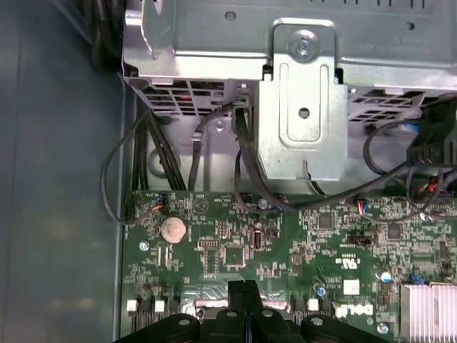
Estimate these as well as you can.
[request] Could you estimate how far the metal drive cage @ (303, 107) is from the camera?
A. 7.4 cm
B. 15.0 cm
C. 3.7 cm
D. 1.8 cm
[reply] B.
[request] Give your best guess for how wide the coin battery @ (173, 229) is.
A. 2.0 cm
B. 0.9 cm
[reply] A.
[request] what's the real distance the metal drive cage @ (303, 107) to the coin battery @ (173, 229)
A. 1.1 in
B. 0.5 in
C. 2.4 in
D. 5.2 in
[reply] D.
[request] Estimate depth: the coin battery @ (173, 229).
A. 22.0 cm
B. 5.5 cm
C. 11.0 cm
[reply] A.
